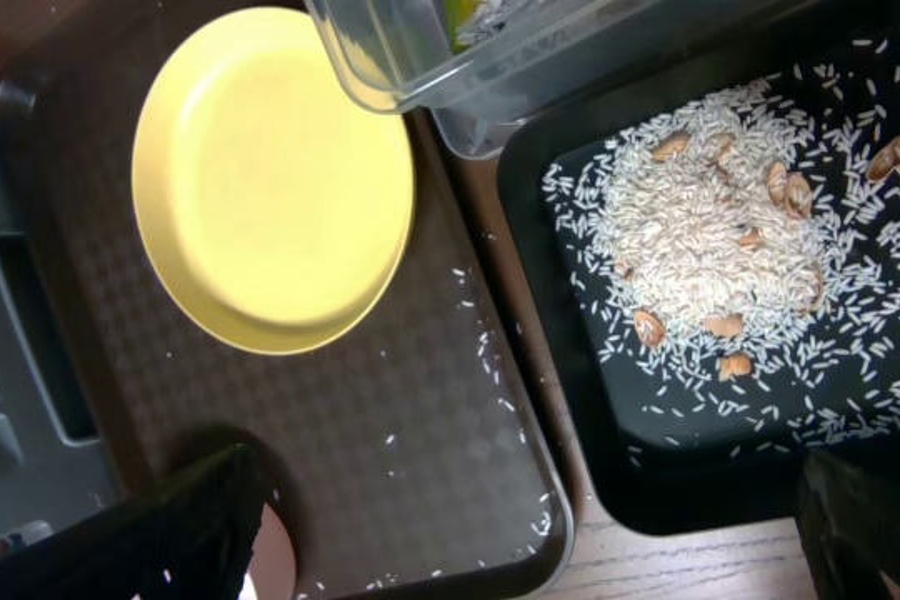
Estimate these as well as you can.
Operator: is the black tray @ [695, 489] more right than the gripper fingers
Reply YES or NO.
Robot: YES
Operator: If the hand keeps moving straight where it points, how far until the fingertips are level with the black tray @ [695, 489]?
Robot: 12.5 cm
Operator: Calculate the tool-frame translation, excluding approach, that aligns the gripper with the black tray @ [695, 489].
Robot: 8.2 cm right / 11.9 cm down
